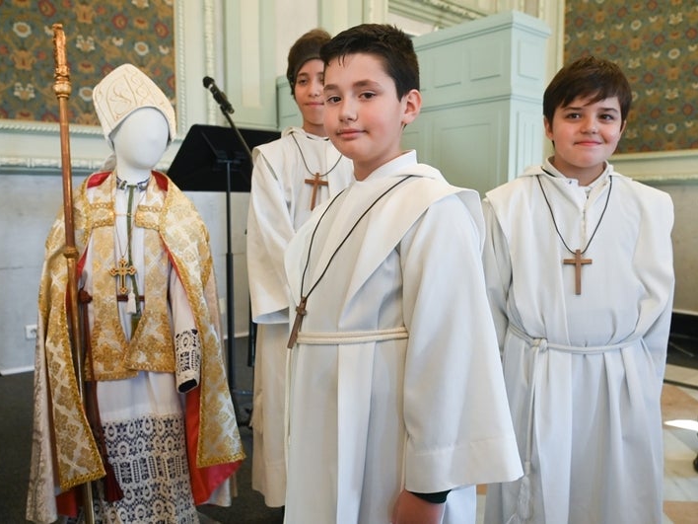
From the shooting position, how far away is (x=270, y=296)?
1778 mm

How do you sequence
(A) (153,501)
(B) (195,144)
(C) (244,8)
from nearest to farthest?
(A) (153,501)
(B) (195,144)
(C) (244,8)

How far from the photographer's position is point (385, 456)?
3.38 ft

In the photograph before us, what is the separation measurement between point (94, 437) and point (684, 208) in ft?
17.2

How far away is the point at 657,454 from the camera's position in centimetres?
151

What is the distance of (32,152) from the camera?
12.1 feet

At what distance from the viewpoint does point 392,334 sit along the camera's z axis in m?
1.02

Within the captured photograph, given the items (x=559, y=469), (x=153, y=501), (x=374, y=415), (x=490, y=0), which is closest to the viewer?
(x=374, y=415)

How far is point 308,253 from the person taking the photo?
120 centimetres

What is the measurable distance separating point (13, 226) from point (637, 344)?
12.0 ft

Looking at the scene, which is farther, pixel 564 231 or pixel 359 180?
pixel 564 231

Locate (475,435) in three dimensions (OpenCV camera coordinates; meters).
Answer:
(0.21, 0.29, 0.95)

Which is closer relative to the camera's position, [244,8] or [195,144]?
[195,144]

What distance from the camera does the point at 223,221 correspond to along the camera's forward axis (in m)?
4.62

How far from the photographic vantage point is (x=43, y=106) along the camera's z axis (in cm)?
372

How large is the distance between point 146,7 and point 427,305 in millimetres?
3996

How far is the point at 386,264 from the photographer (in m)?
1.01

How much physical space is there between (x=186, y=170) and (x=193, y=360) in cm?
144

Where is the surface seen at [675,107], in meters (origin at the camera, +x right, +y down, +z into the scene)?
(3.06, -1.45, 5.39)

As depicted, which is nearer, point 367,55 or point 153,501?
point 367,55

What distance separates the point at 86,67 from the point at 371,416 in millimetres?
3725

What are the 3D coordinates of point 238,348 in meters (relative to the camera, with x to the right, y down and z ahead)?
(-0.86, 0.67, 4.47)

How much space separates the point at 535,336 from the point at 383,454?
0.67 meters
